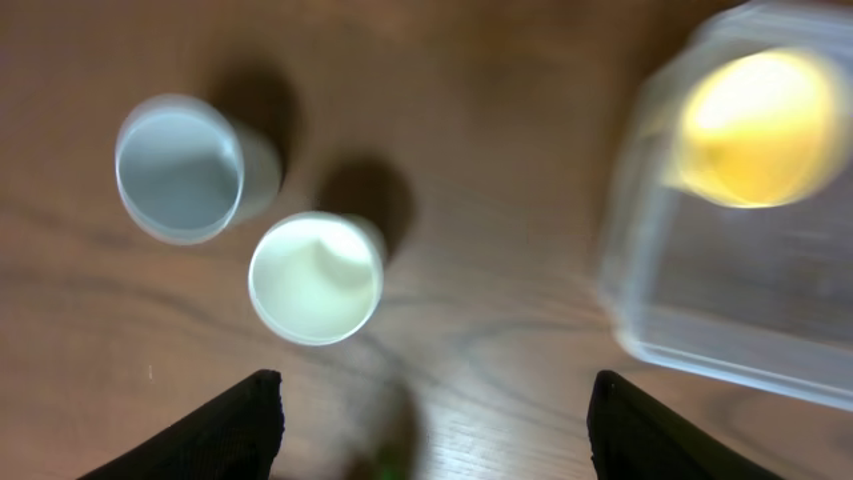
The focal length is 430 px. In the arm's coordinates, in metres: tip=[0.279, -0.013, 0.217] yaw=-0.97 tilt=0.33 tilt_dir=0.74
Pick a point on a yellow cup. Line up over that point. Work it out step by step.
Yellow cup: pixel (760, 152)
Spot straight below the gripper: (442, 246)
Gap right in the picture: about 0.174 m
Gap up in the picture: about 0.066 m
Picture right, in the arm's axes = (cos(yaw), sin(yaw)) = (cos(-0.97), sin(-0.97)) = (0.565, -0.825)
Picture up, in the arm's axes = (-sin(yaw), cos(yaw)) = (0.825, 0.565)
Move = gap right * picture right + gap up * picture up = 0.174 * (0.565, -0.825) + 0.066 * (0.825, 0.565) = (0.153, -0.106) m
New position = tip + move = (0.279, -0.013) + (0.153, -0.106) = (0.432, -0.119) m
Length of the move = sqrt(0.153^2 + (-0.106)^2) = 0.186 m
Lined up before the move (within 0.02 m)? 0.186 >= 0.02, so no
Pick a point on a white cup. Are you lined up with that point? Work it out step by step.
White cup: pixel (317, 259)
Spot straight below the gripper: (442, 246)
Gap right in the picture: about -0.088 m
Gap up in the picture: about -0.009 m
Picture right, in the arm's axes = (cos(yaw), sin(yaw)) = (cos(-0.97), sin(-0.97)) = (0.565, -0.825)
Picture up, in the arm's axes = (-sin(yaw), cos(yaw)) = (0.825, 0.565)
Move = gap right * picture right + gap up * picture up = -0.088 * (0.565, -0.825) + (-0.009) * (0.825, 0.565) = (-0.057, 0.068) m
New position = tip + move = (0.279, -0.013) + (-0.057, 0.068) = (0.222, 0.055) m
Length of the move = sqrt((-0.057)^2 + 0.068^2) = 0.089 m
Lined up (within 0.02 m)? 0.089 >= 0.02, so no
